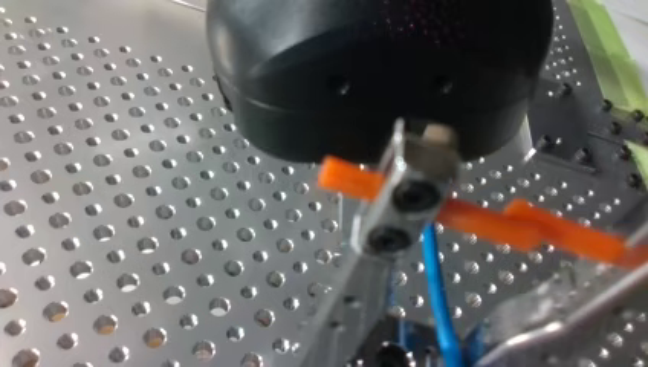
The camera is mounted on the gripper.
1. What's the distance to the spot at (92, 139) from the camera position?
24.5 cm
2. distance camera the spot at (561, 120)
35.9 cm
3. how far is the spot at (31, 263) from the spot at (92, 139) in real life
7.5 cm
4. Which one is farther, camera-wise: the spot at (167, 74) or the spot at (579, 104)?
the spot at (579, 104)
